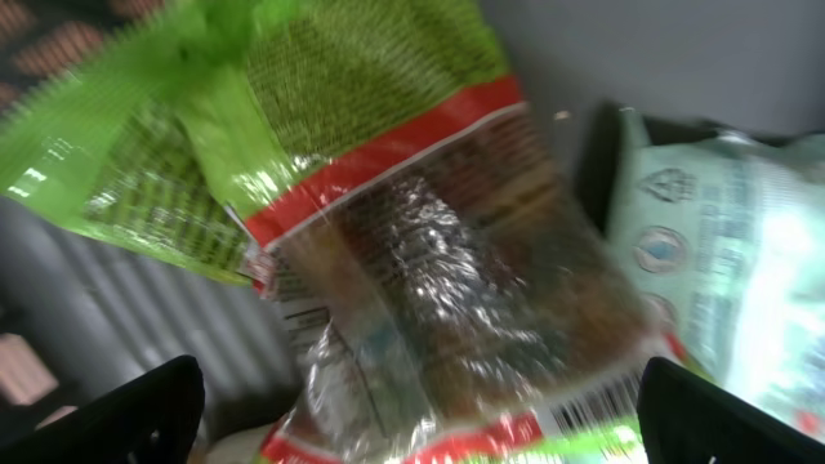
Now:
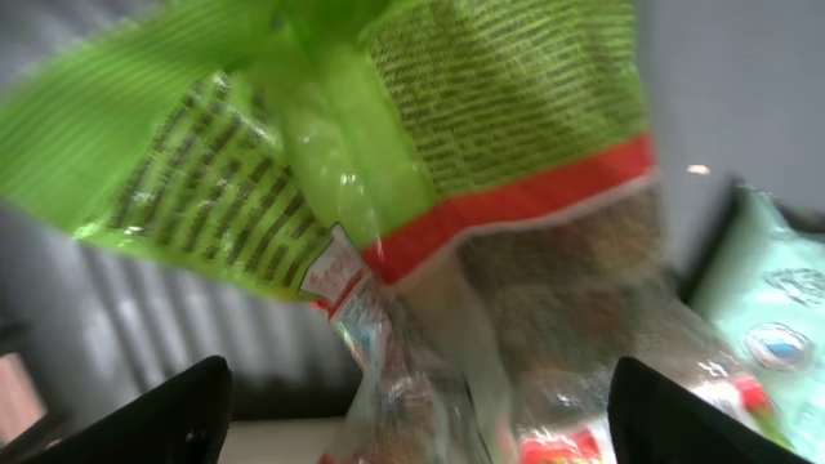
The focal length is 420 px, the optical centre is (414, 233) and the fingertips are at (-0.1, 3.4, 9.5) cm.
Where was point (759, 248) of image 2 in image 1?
[631, 160]
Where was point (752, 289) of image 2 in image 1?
[631, 199]
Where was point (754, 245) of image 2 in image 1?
[628, 160]
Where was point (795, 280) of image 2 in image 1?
[662, 181]
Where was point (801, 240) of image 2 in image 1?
[663, 143]
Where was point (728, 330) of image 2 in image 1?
[621, 245]
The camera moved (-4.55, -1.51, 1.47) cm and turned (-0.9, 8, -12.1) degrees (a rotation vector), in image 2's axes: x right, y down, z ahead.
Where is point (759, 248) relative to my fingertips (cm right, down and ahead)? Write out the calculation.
Same point in image 1: (631, 160)
Lens distortion: small
With the camera's turn undone = (631, 160) rotated by (0.9, -8, 12.1) degrees = (572, 196)
Shift in x = 572 − 759 = -187 px
Pixels from centre = 572 − 414 = 158 px
Depth = (focal length × move right − pixels from centre × move ahead) / shift = (420 × (-4.55) − 158 × 1.47) / (-187) = (-1911 − 232.26) / (-187) = -2143.26 / (-187) = 11.5 cm
Right of the camera = (x − centre x) × depth / focal length = (759 − 414) × 11.5 / 420 = 9.4 cm
Down from the camera = (y − centre y) × depth / focal length = (248 − 233) × 11.5 / 420 = 0.4 cm
Offset = (right, down, depth) − fingertips = (9.4, 0.4, 11.5) − (-0.1, 3.4, 9.5) = (9.5, -3.0, 2.0) cm
Would the fingertips close on that exact spot? no
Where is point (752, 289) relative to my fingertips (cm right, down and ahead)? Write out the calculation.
Same point in image 1: (631, 199)
Lens distortion: small
With the camera's turn undone = (631, 199) rotated by (0.9, -8, 12.1) degrees = (565, 232)
Shift in x = 565 − 752 = -187 px
Pixels from centre = 565 − 414 = 151 px
Depth = (focal length × move right − pixels from centre × move ahead) / shift = (420 × (-4.55) − 151 × 1.47) / (-187) = (-1911 − 221.97) / (-187) = -2132.97 / (-187) = 11.4 cm
Right of the camera = (x − centre x) × depth / focal length = (752 − 414) × 11.4 / 420 = 9.2 cm
Down from the camera = (y − centre y) × depth / focal length = (289 − 233) × 11.4 / 420 = 1.5 cm
Offset = (right, down, depth) − fingertips = (9.2, 1.5, 11.4) − (-0.1, 3.4, 9.5) = (9.3, -1.9, 1.9) cm
Would the fingertips close on that exact spot? no
